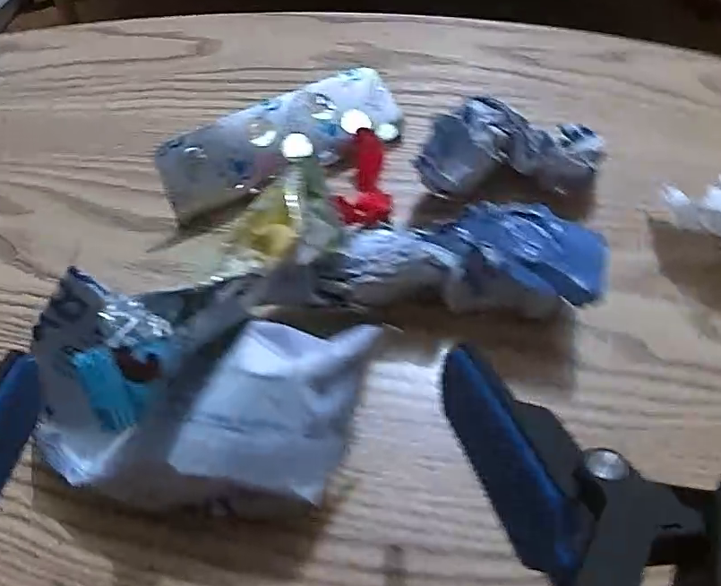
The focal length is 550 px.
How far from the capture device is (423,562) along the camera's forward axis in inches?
5.70

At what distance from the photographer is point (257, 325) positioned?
135 mm

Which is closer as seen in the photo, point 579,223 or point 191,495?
point 191,495

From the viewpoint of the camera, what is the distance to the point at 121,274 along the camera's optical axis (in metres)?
0.20

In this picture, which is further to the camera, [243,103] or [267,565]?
[243,103]

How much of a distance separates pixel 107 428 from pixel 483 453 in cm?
7.9

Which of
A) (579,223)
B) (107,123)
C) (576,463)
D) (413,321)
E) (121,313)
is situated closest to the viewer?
(576,463)

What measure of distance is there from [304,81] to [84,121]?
0.405ft

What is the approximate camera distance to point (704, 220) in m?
0.19

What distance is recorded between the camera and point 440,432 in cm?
16.8

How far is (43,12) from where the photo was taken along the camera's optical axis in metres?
1.28

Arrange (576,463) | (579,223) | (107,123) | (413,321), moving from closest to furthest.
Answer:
(576,463) → (413,321) → (579,223) → (107,123)

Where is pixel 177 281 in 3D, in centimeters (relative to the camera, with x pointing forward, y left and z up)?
(20.0, 6.9, 0.4)

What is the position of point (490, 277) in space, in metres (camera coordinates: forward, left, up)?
(0.168, -0.041, 0.004)

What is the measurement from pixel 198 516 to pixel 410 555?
0.06 metres

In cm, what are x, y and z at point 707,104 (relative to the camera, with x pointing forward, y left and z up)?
(26.4, -21.2, 9.7)

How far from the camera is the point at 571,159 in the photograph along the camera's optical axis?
0.20m

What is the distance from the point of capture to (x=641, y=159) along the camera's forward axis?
0.777 feet

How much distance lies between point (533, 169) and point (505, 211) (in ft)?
0.17

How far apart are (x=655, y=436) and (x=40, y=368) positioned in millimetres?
192

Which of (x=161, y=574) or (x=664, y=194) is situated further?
(x=664, y=194)

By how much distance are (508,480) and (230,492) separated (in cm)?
7.1

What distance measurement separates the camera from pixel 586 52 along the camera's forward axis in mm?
290
